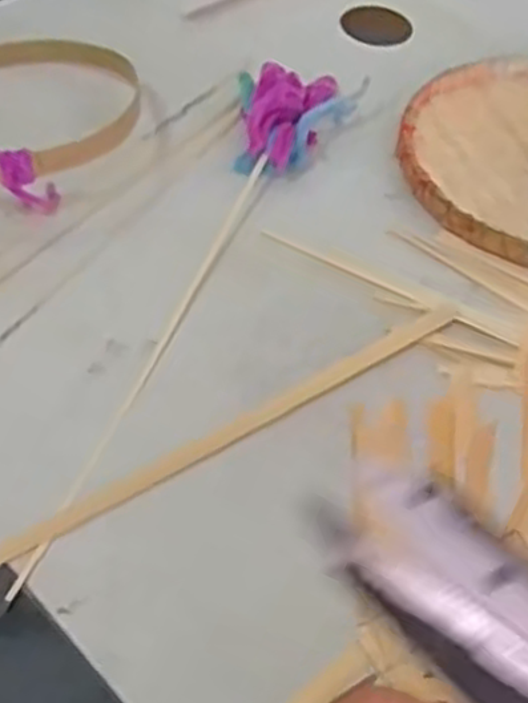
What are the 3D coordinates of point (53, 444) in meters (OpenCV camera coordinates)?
(-0.112, 0.051, 0.479)

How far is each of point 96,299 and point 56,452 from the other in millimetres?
108

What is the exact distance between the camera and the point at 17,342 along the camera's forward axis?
0.52 m

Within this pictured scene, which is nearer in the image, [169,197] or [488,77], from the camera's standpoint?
[169,197]

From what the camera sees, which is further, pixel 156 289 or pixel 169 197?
pixel 169 197

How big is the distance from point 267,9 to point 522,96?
0.22 metres

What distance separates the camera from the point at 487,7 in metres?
1.04

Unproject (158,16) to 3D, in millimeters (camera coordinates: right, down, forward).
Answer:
(-82, -262, 747)

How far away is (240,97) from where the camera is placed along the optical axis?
2.219 feet

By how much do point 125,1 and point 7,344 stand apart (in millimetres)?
353

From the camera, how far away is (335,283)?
0.57 metres

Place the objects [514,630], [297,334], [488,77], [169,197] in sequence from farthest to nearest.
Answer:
[488,77]
[169,197]
[297,334]
[514,630]

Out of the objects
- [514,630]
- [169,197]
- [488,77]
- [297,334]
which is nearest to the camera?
[514,630]

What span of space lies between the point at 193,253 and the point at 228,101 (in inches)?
6.60

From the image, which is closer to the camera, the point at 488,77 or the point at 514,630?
the point at 514,630

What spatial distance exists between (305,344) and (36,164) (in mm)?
197

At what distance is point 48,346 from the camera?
1.715ft

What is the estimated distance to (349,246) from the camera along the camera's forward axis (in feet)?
1.93

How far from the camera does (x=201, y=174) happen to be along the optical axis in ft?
2.06

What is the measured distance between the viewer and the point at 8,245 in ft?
1.86

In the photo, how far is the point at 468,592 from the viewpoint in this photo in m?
0.15

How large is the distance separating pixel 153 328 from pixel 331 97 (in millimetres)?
253

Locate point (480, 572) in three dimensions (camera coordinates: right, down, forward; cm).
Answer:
(3.9, 3.9, 15.5)
